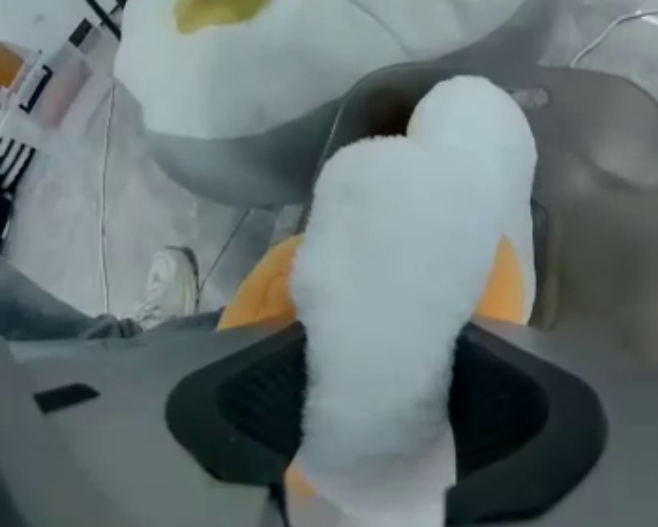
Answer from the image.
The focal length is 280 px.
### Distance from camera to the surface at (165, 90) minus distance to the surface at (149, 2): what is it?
Approx. -6.5 cm

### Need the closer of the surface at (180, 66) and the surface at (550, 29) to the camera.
The surface at (550, 29)

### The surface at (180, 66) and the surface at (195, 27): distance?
Approx. 8.4 cm

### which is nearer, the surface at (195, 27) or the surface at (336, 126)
The surface at (336, 126)

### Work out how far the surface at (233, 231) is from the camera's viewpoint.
Approx. 50.8 cm

